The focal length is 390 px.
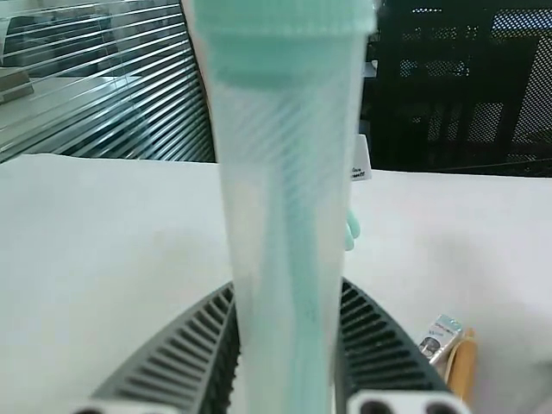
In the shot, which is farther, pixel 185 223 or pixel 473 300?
pixel 185 223

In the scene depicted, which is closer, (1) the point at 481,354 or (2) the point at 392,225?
(1) the point at 481,354

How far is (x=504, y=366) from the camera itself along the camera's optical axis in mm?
233

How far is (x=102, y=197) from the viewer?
0.448m

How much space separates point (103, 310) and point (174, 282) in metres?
0.056

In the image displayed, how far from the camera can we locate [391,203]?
14.64 inches

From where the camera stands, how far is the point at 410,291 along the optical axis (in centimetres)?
28.5

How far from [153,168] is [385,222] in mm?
298

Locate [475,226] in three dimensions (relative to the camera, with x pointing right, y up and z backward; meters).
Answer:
(0.169, -0.009, -0.330)

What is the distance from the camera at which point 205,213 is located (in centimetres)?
39.3

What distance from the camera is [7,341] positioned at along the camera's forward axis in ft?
0.943

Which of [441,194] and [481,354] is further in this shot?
[441,194]

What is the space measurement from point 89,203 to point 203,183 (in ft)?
0.431

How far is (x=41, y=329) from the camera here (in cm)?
29.4

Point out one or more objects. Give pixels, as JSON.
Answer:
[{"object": "translucent mint-green zip pouch", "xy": [280, 172]}]

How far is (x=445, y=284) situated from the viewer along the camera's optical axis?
28.6cm

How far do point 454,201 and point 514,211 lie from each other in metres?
0.049

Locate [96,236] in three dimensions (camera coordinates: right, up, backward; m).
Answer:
(-0.177, -0.020, -0.386)
